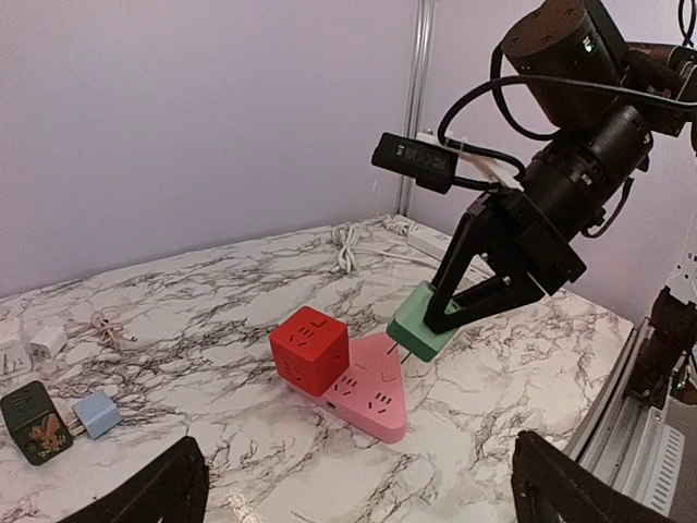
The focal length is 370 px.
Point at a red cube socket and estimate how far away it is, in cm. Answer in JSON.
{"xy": [310, 342], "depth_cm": 34.6}
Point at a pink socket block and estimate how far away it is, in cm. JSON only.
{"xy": [366, 397], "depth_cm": 35.9}
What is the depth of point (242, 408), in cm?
36.6
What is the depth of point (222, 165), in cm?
69.6
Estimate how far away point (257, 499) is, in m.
0.270
